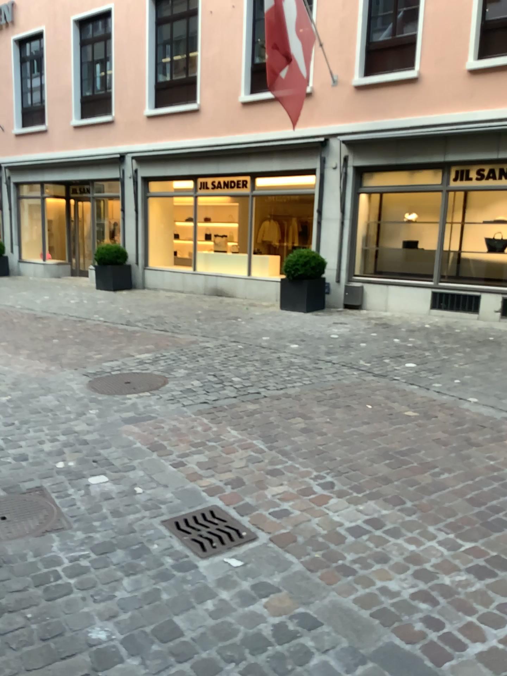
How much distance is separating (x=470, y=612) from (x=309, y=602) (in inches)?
22.8

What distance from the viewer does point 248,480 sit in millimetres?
3143

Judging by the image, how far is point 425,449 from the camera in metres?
3.60

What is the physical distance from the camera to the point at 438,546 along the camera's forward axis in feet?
8.07

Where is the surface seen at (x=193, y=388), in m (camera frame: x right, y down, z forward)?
(-0.53, 0.51, 4.99)

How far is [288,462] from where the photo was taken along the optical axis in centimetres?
340

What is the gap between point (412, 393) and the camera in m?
4.89

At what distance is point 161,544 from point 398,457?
1.65 meters

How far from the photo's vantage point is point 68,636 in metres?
1.87

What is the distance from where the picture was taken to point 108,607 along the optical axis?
202 cm

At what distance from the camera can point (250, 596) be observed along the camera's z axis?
82.8 inches

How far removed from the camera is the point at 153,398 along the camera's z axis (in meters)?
4.67

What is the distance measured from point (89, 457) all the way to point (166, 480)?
1.96ft

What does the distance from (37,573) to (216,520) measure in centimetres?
83

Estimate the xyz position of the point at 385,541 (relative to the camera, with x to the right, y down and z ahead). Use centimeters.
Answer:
(59, 94, 250)

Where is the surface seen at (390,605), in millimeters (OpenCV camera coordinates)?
(510, 1010, 2064)
